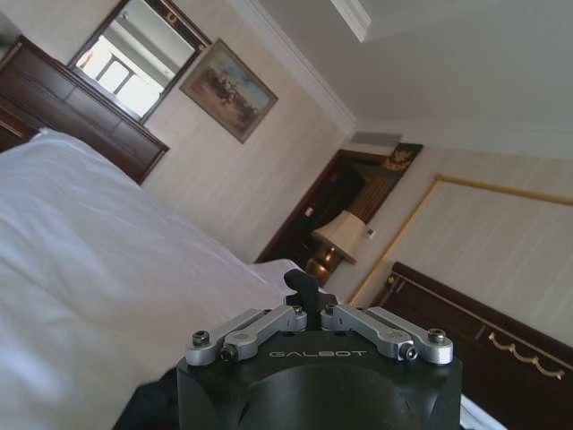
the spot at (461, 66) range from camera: 2.5 metres
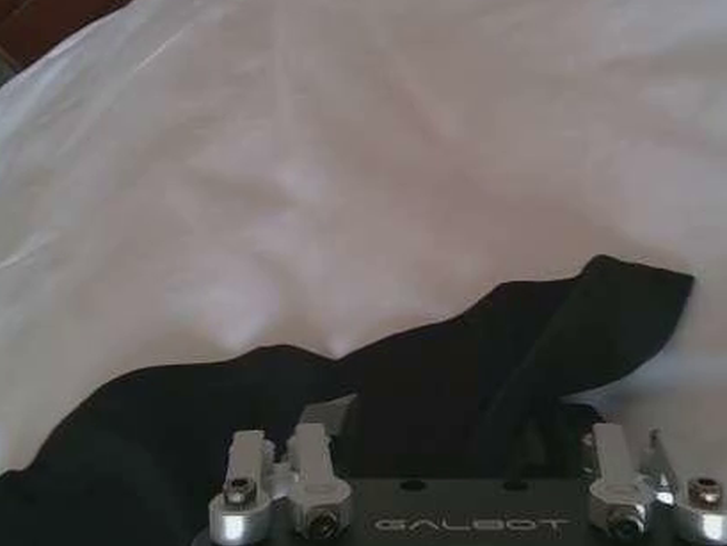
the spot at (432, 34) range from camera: 0.4 metres
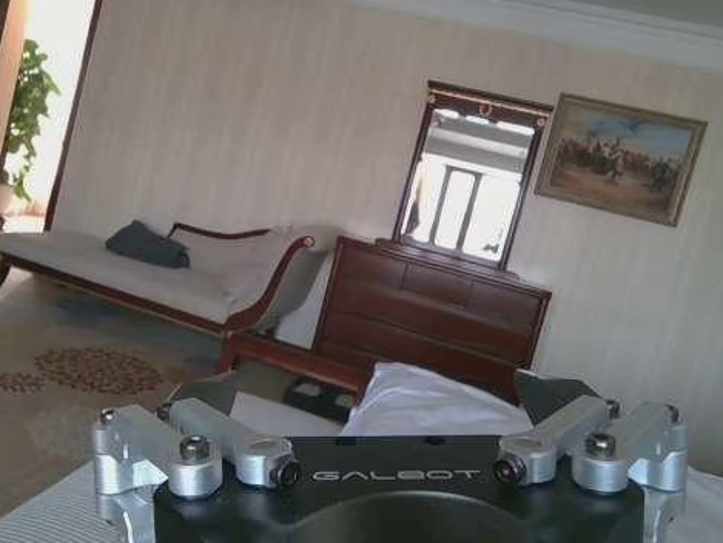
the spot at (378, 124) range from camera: 3.7 metres
